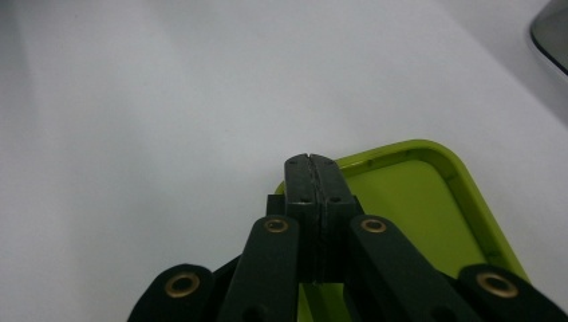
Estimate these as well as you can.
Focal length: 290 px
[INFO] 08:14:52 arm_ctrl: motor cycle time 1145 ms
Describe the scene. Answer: A black gripper with its two fingers together is over a green tray with rounded corners and a raised rim. The tray sits on a plain white surface. Part of a dark grey object shows at the upper right edge.
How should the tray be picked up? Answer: Grip its raised rim gently and keep it level.
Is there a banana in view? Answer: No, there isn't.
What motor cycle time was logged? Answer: The logged motor cycle time was 1145 ms.
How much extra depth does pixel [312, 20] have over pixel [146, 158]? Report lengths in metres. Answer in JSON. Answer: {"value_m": 0.033}
